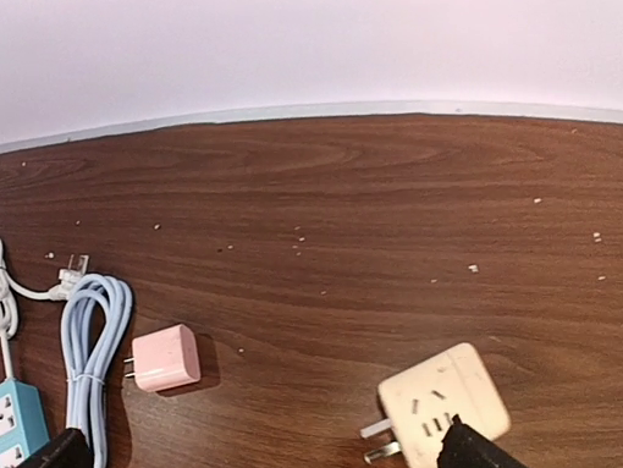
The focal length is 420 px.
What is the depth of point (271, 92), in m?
0.42
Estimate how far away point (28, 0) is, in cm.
36.0
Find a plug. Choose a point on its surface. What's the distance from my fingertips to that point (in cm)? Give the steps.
Where the fingertips would meet: pixel (266, 458), depth ≈ 9.2 cm
Plug: pixel (165, 361), depth ≈ 28.4 cm
Ahead = object depth − fingertip depth = 28.4 − 9.2 = 19.2 cm
Right of the fingertips ≈ -6.9 cm
Down from the fingertips ≈ 3.5 cm
Distance = √(ahead² + right² + down²) = √(19.2² + (-6.9)² + 3.5²) = 20.7 cm
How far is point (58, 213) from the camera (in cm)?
45.4
